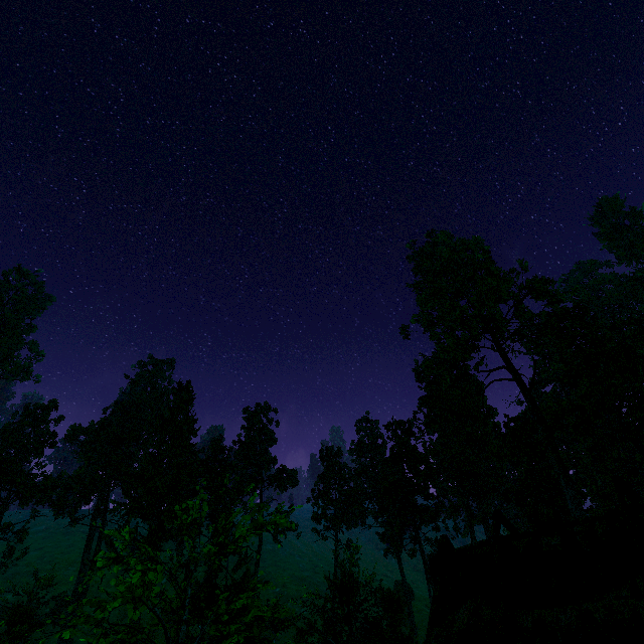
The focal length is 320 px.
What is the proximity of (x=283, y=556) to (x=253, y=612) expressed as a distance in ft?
232

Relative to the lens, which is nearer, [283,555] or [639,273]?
[639,273]

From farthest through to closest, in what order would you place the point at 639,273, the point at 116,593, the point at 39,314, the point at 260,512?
the point at 39,314 → the point at 639,273 → the point at 260,512 → the point at 116,593

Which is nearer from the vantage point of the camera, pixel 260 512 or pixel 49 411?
pixel 260 512

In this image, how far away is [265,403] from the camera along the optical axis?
56375mm

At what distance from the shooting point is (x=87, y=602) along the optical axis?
12602mm

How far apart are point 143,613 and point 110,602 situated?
5175cm

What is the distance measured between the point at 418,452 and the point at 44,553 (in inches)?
3022

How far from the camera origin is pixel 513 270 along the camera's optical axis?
4106cm

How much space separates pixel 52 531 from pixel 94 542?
12736 mm

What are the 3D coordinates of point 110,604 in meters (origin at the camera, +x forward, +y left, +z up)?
(12.19, 8.02, -10.68)

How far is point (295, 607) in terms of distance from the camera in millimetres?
51281

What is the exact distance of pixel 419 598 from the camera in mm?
63938

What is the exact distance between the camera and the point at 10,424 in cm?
4178

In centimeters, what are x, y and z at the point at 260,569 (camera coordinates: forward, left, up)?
(6519, 1253, -5001)

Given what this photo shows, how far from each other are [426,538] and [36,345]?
252ft

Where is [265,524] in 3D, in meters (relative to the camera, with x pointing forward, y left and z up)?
(16.78, 2.96, -10.57)

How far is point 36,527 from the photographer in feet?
252

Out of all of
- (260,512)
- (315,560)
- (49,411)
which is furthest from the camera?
(315,560)

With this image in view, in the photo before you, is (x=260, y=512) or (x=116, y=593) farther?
(x=260, y=512)

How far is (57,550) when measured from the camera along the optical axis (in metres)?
65.8

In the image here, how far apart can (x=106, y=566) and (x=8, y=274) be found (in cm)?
7422

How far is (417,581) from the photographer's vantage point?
7694cm
